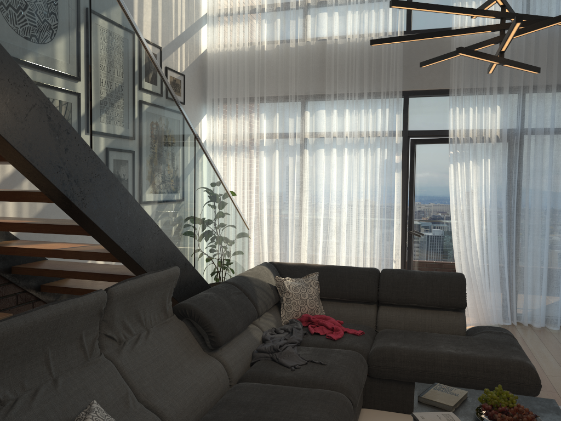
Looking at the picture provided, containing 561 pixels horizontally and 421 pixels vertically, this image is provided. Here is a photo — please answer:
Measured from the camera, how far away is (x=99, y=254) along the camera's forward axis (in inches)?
108

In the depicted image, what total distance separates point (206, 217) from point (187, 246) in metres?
0.33

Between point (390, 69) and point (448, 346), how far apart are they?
3.21 meters

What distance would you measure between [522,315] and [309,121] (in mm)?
3078

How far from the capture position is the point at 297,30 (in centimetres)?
564

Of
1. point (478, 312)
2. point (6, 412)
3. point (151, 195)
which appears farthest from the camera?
point (478, 312)

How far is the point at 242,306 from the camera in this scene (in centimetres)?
311

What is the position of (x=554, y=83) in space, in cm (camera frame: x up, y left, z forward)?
(126, -271, 481)

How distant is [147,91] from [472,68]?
3766mm

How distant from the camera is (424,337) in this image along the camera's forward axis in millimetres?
3319

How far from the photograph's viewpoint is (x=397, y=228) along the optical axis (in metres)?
5.30

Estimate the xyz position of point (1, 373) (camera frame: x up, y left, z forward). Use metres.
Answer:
(-0.54, 0.92, 1.61)

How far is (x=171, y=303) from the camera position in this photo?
268 centimetres

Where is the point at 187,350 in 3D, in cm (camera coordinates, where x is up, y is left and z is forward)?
(-73, 49, 254)

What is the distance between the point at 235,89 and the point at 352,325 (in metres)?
3.32

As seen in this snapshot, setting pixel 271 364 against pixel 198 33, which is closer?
pixel 271 364

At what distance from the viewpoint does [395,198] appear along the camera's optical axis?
530 centimetres

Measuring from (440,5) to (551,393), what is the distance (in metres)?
2.81

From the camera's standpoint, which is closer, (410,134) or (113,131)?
(113,131)

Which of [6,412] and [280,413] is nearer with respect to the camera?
[6,412]

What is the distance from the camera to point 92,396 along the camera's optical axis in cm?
187

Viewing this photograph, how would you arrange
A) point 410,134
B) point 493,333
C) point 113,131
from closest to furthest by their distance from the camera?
point 113,131 < point 493,333 < point 410,134

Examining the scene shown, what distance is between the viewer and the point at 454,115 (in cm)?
505
